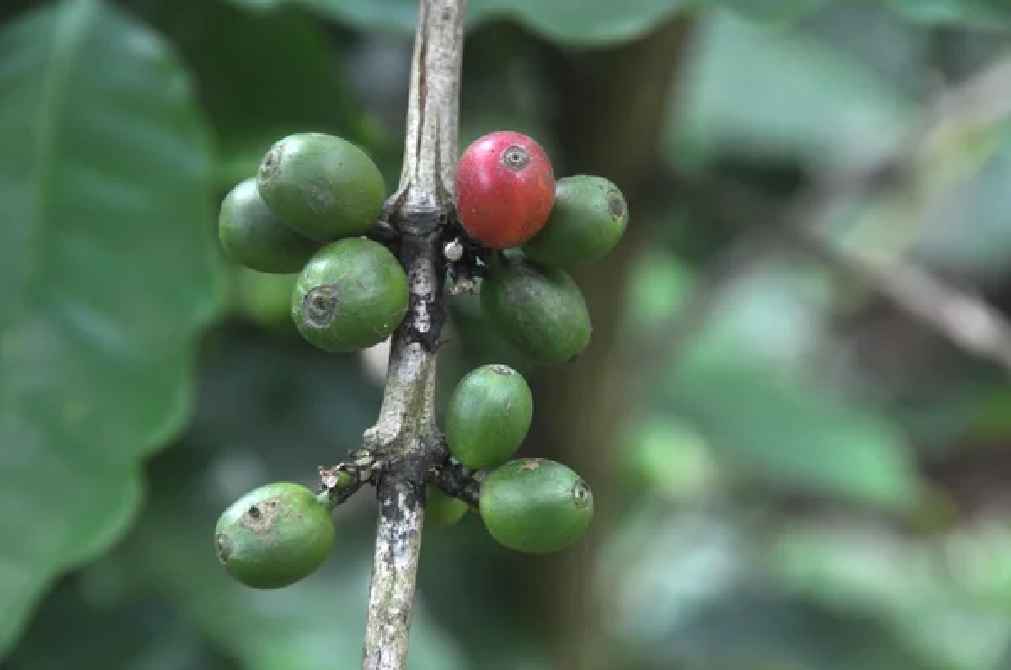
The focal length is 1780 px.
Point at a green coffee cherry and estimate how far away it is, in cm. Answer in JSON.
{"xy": [322, 186], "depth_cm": 20.4}
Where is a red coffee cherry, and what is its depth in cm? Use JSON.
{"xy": [504, 189], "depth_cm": 19.8}
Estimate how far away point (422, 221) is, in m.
0.21
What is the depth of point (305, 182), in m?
0.20
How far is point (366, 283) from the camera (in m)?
0.20
